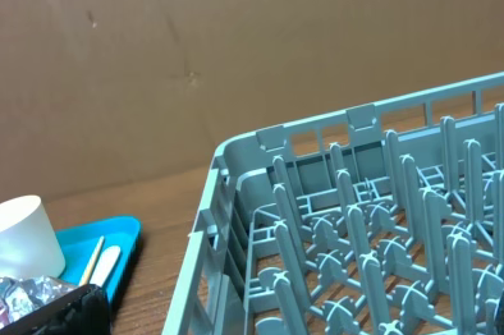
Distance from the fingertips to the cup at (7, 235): 0.407 m.
